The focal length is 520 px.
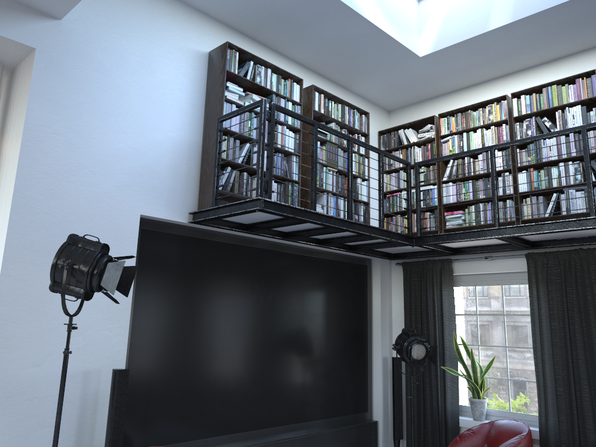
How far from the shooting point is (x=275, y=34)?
213 inches

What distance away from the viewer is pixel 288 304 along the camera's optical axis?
5498 mm

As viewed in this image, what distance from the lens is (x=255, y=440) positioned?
493cm

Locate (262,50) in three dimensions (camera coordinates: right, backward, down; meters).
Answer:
(-0.38, -5.60, -1.66)

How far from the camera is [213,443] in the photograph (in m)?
4.60

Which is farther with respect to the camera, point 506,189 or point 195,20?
point 506,189

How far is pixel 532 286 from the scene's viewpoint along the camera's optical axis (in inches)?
213

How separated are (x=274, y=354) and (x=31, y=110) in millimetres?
3173

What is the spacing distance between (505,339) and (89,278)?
4525 mm

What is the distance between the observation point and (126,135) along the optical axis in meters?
4.28

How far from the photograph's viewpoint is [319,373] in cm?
569

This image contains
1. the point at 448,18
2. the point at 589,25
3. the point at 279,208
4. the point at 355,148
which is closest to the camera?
the point at 279,208

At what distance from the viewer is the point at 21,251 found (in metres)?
3.58

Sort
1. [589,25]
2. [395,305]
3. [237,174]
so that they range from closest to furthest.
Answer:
[237,174] < [589,25] < [395,305]

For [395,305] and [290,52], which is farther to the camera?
[395,305]

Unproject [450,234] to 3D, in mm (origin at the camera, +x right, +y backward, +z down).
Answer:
(1548, -5244, 320)

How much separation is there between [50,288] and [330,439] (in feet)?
12.0

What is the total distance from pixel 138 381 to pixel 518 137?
14.8 feet

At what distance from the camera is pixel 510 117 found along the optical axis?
577cm

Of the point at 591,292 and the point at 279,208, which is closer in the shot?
the point at 279,208

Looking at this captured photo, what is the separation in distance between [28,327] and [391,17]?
4430 mm

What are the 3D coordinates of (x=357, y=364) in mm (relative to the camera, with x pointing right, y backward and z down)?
(715, -6180, 1939)

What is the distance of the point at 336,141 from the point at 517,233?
216 cm
